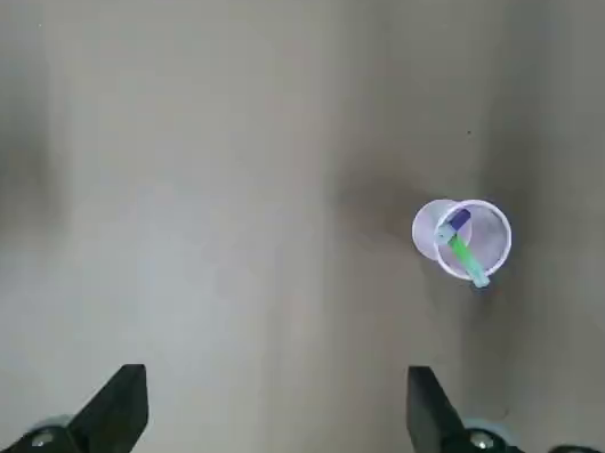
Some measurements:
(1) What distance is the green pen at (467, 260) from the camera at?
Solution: roughly 49.7 cm
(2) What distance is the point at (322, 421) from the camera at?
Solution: roughly 61.6 cm
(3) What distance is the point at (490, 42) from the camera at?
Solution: roughly 56.7 cm
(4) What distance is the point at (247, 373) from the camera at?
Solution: roughly 60.2 cm
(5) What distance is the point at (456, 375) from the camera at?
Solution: roughly 61.8 cm
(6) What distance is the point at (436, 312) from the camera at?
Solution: roughly 60.6 cm
